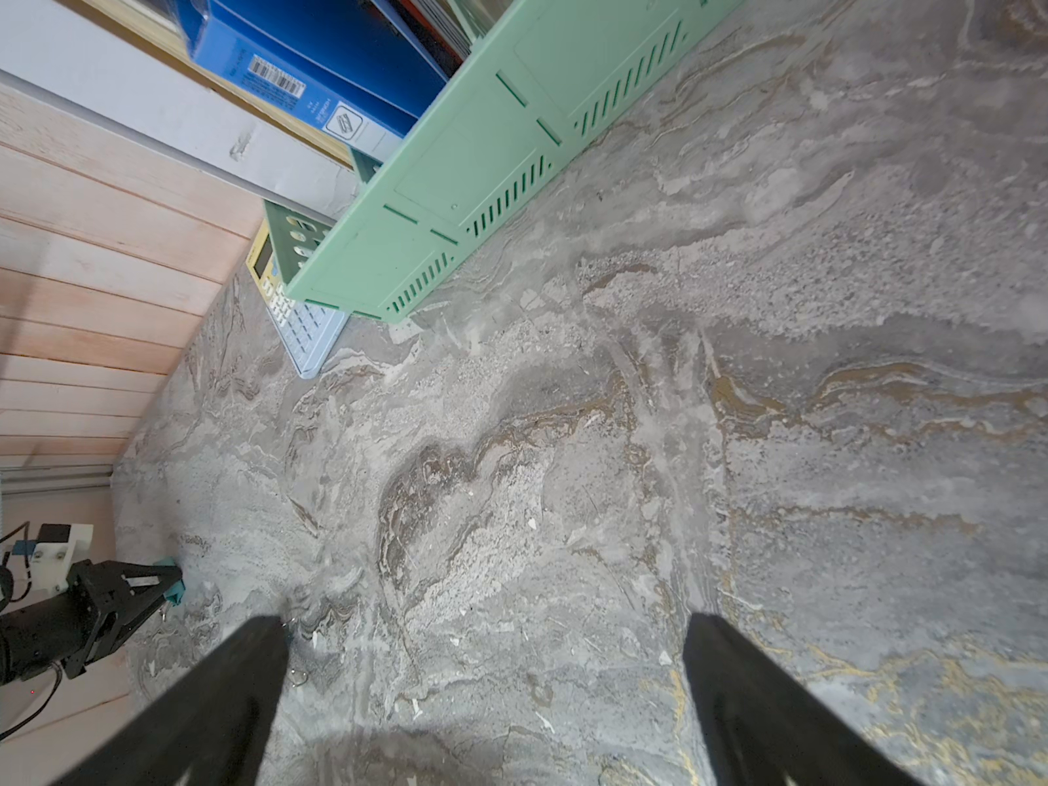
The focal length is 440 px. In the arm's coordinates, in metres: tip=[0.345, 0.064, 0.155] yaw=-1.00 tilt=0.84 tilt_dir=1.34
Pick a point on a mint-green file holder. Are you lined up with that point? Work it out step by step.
Mint-green file holder: pixel (568, 61)
Going straight down, the gripper lands at: (676, 529)
Error right in the picture: about -0.023 m
Error up in the picture: about 0.197 m
Picture right, in the arm's axes = (cos(yaw), sin(yaw)) = (cos(-1.00), sin(-1.00)) = (0.540, -0.841)
Picture up, in the arm's axes = (-sin(yaw), cos(yaw)) = (0.841, 0.540)
Move = error right * picture right + error up * picture up = -0.023 * (0.540, -0.841) + 0.197 * (0.841, 0.540) = (0.153, 0.126) m
Goal = tip + move = (0.345, 0.064) + (0.153, 0.126) = (0.498, 0.190) m
Length of the move = sqrt(0.153^2 + 0.126^2) = 0.198 m
Lined up (within 0.02 m)? 0.198 >= 0.02, so no
